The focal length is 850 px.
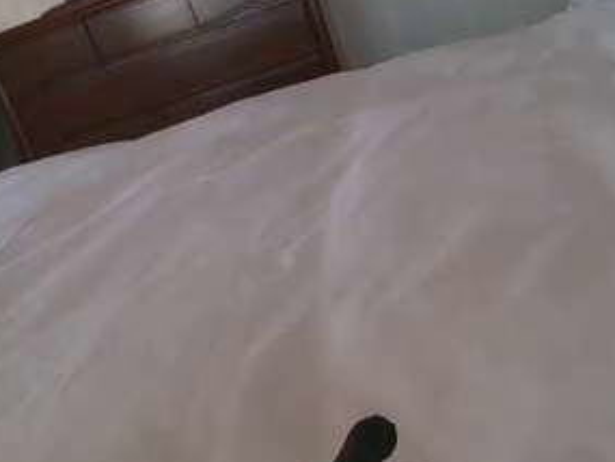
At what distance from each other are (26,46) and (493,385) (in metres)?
2.783

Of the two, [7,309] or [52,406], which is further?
[7,309]

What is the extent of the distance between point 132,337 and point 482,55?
0.747 metres

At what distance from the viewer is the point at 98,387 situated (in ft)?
1.664

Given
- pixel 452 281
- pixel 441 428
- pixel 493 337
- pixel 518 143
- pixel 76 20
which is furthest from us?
pixel 76 20

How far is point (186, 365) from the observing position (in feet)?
1.618

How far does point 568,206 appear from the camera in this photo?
1.688 ft

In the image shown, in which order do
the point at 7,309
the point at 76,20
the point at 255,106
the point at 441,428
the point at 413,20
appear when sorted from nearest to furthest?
1. the point at 441,428
2. the point at 7,309
3. the point at 255,106
4. the point at 76,20
5. the point at 413,20

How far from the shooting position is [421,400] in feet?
1.274

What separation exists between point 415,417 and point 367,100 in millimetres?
725

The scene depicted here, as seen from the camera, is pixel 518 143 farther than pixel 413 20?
No

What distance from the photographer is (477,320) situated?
43.0 centimetres

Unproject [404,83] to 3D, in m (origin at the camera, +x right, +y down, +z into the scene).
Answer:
(0.127, -0.190, 1.116)

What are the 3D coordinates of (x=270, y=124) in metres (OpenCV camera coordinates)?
(-0.046, -0.134, 1.093)

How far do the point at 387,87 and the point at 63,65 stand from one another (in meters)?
2.030

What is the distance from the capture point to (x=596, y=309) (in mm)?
404

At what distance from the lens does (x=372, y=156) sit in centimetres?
75.3

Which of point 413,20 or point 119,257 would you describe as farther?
point 413,20

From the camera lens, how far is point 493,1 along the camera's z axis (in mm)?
3202

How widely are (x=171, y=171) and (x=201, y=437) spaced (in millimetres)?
600

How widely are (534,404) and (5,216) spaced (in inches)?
33.80

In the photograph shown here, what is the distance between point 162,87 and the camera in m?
2.878

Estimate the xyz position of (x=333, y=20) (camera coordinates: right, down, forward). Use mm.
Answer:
(100, -789, 3260)
